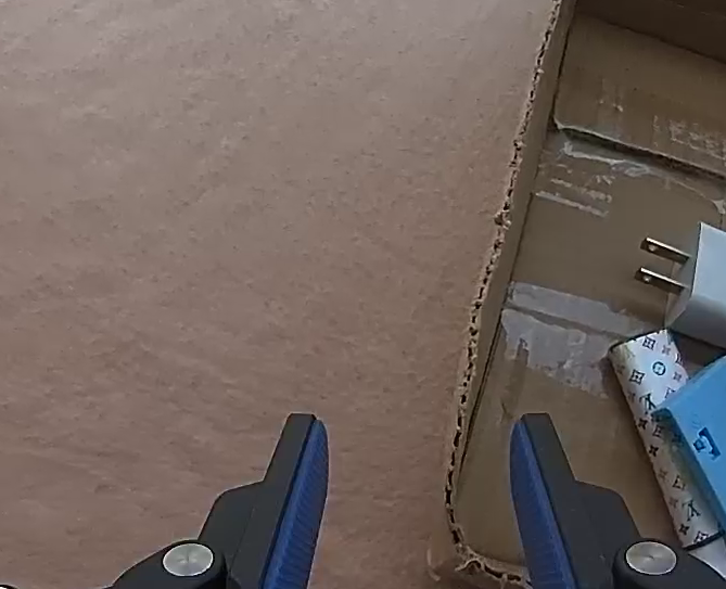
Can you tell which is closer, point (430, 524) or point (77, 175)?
point (430, 524)

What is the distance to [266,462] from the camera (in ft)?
0.648

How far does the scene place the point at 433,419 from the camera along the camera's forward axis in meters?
0.204

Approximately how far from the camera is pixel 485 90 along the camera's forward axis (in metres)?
0.264

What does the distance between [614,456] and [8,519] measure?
0.193 metres

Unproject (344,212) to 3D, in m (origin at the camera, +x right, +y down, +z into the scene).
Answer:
(-0.007, -0.029, 0.237)

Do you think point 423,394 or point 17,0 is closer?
point 423,394

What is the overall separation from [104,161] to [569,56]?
0.198m

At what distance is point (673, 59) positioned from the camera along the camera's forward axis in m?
0.269

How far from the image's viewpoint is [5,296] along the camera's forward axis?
221 mm

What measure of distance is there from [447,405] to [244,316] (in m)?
0.072

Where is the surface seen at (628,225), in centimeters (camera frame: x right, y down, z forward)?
(9.7, -2.5, 23.0)

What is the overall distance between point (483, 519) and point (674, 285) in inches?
3.91

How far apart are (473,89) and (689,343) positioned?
13.4cm

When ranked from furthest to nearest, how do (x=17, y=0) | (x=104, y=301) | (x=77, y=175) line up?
(x=17, y=0) → (x=77, y=175) → (x=104, y=301)

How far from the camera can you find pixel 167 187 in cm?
24.2

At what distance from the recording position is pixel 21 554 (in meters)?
0.181

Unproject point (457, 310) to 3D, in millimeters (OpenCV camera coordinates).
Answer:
(31, 5, 220)

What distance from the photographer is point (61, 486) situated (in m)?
0.192

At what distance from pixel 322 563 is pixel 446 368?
0.239 feet

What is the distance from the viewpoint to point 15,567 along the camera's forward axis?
0.179 meters

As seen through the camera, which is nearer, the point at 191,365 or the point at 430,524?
the point at 430,524

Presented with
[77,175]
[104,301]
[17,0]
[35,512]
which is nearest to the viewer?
[35,512]
